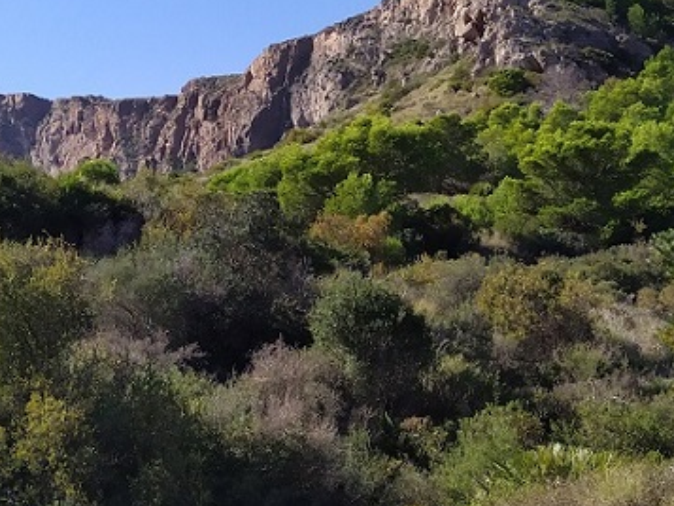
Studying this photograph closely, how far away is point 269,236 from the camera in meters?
14.7

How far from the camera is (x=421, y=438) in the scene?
8.84m

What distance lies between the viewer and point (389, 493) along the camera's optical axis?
24.2ft

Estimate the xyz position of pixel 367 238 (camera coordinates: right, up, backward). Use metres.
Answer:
(0.77, 0.37, -20.10)

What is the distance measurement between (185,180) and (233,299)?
834 inches

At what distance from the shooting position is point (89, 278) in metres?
12.1

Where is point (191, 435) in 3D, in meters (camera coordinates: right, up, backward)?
(-1.22, -1.54, -7.30)

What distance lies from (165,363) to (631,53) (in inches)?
1889

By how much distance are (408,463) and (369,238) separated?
1217 centimetres

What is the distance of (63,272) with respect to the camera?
25.9ft

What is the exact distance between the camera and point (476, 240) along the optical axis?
2380 cm

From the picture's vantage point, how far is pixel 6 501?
20.1 ft

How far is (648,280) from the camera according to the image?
18657 millimetres

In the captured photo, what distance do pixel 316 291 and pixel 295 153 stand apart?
61.9 ft

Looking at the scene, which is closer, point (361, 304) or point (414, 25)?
point (361, 304)

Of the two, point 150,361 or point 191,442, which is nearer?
point 191,442

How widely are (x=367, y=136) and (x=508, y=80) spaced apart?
1918 centimetres

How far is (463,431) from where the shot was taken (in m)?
8.58

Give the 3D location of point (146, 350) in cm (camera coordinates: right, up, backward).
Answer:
(-237, -120, -1071)

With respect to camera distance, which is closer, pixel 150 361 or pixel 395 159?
pixel 150 361

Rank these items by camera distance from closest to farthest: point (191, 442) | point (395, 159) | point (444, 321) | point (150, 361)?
point (191, 442) → point (150, 361) → point (444, 321) → point (395, 159)

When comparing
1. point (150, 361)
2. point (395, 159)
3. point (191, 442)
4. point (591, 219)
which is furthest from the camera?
point (395, 159)

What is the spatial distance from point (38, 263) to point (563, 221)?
62.0 ft
